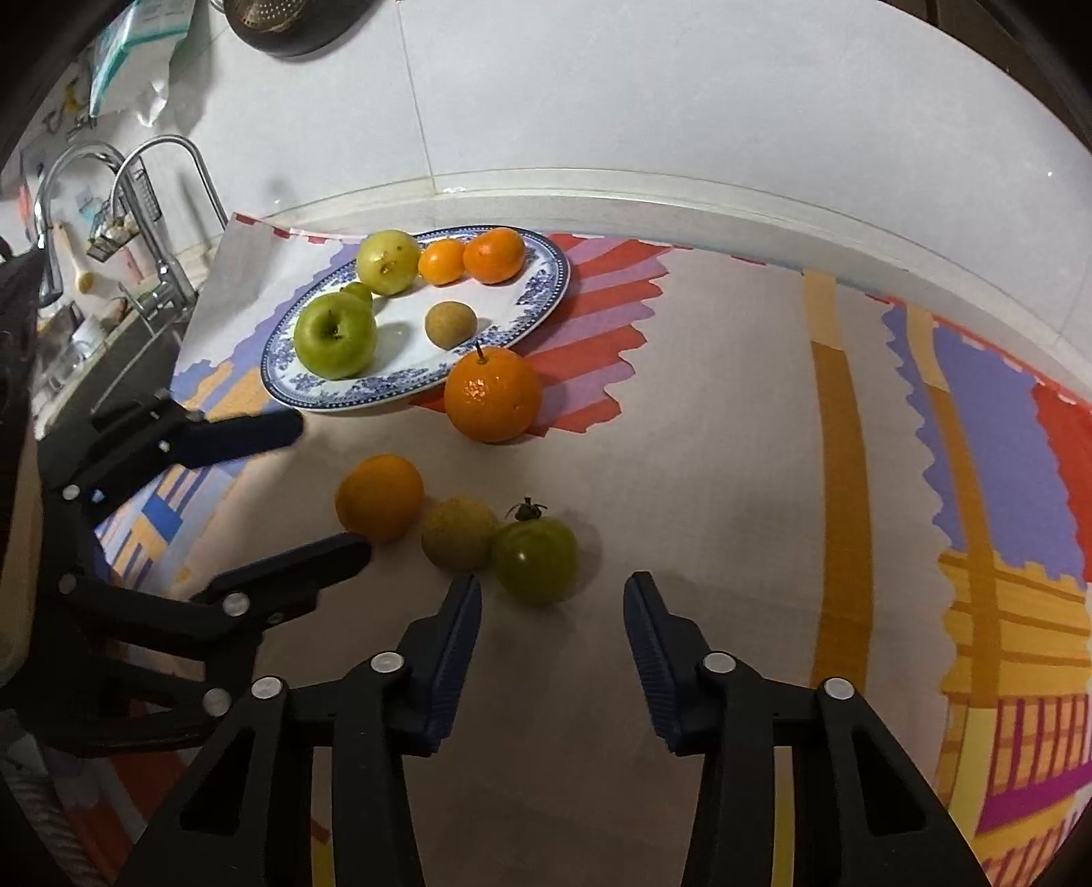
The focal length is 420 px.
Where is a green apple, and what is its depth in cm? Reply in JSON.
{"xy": [335, 327], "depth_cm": 19.1}
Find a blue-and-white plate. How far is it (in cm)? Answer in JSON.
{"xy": [407, 364], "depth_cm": 21.8}
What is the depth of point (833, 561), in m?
0.132
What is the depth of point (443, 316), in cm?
20.7
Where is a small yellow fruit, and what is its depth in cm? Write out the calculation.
Position in the image: (461, 528)
Edges: (446, 569), (471, 497)
Apparent size = sqrt((471 - 446)^2 + (569 - 497)^2) = 76 px
Real size ≈ 2.6 cm
Depth = focal length * real size / apparent size = 420 * 2.6 / 76 = 14.4 cm
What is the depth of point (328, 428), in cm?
19.8
